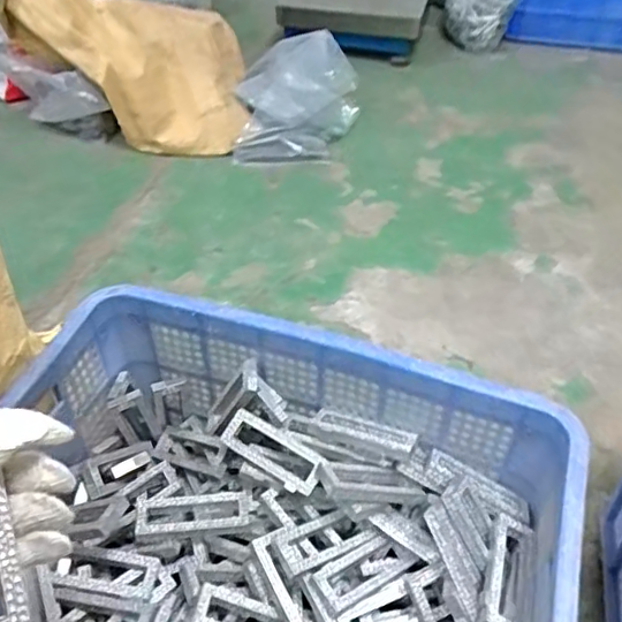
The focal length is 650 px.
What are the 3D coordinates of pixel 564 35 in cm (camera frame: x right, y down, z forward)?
(72.6, -78.9, 185.7)

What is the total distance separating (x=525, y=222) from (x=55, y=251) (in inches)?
35.65

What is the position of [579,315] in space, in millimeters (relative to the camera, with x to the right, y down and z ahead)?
(450, 7, 1085)

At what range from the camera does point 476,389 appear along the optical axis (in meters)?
0.618

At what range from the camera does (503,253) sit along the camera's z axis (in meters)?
1.205

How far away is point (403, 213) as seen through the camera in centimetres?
131.0

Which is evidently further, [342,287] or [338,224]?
[338,224]

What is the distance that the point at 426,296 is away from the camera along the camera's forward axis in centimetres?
112.6

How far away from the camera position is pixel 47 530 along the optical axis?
13.93 inches

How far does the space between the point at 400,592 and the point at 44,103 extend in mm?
1346

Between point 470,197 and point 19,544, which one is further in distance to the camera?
point 470,197

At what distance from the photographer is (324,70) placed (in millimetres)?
1521

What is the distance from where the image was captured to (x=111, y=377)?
74.6 centimetres

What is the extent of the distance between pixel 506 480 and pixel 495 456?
3.4cm

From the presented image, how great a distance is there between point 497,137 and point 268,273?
0.688 m

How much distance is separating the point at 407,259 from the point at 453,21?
3.452 feet

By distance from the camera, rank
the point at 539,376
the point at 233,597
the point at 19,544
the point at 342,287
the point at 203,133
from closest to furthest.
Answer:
the point at 19,544
the point at 233,597
the point at 539,376
the point at 342,287
the point at 203,133

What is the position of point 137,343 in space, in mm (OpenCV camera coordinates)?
(-200, 38, 747)

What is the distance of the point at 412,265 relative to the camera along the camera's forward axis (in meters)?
1.182

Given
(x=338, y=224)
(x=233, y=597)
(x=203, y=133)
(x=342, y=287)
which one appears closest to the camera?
(x=233, y=597)

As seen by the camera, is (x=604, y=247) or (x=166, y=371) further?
(x=604, y=247)

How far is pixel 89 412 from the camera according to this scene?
728 mm

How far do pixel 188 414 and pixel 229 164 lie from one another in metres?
0.731
